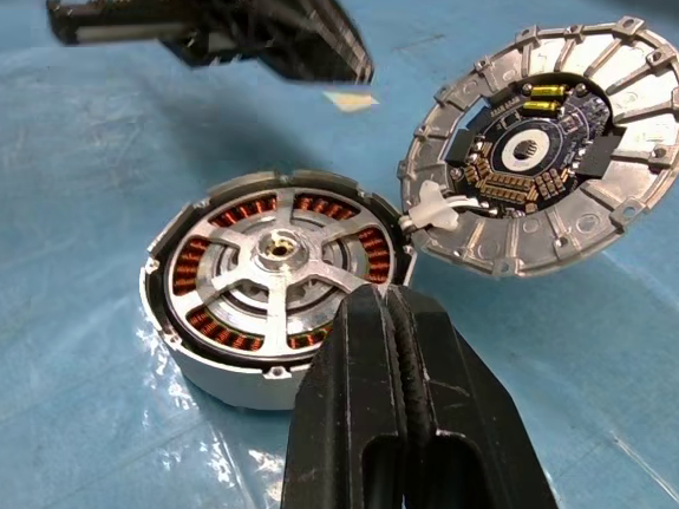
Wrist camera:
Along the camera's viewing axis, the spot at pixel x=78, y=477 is 15.1 cm out.
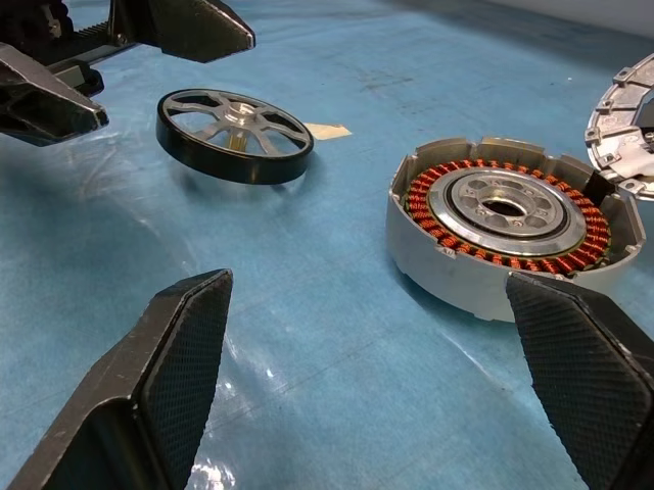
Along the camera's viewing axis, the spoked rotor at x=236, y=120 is 21.7 cm out.
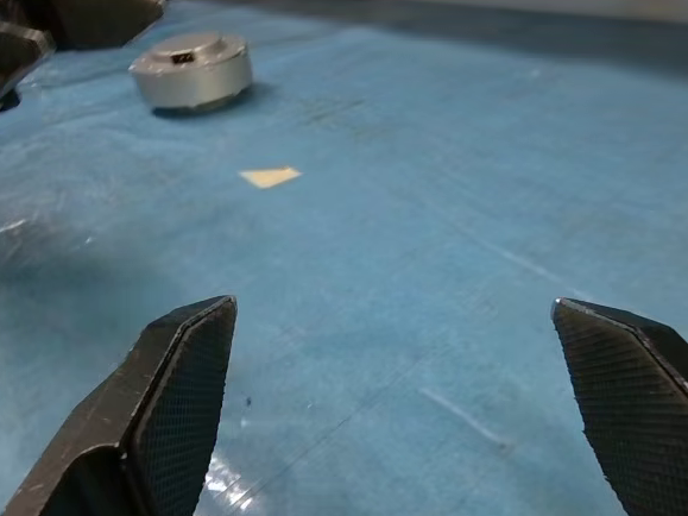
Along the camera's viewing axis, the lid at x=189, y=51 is 35.9 cm out.
